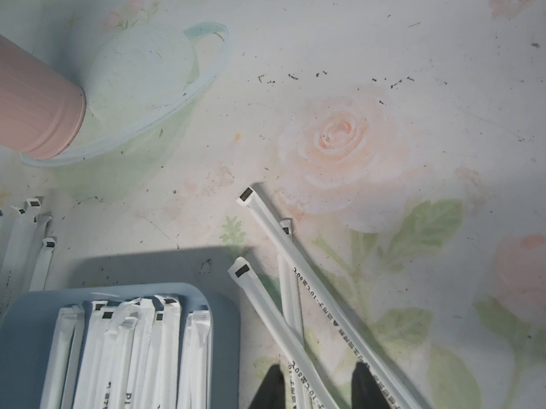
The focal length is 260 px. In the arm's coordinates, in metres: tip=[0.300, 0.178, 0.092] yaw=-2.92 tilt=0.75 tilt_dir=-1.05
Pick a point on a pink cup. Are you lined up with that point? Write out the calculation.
Pink cup: at (3, 96)
Going straight down, the gripper lands at: (346, 339)
Offset right in the image ~ -0.294 m
Offset up in the image ~ 0.187 m
Image right, in the arm's axes = (cos(yaw), sin(yaw)) = (cos(-2.92), sin(-2.92)) = (-0.976, -0.220)
Image up, in the arm's axes = (-sin(yaw), cos(yaw)) = (0.220, -0.976)
Move = offset right * image right + offset up * image up = -0.294 * (-0.976, -0.220) + 0.187 * (0.220, -0.976) = (0.328, -0.118) m
Goal = tip + move = (0.300, 0.178) + (0.328, -0.118) = (0.628, 0.060) m
Distance to move = sqrt(0.328**2 + (-0.118)**2) = 0.349 m
Lined up (within 0.02 m)? 0.349 >= 0.02, so no
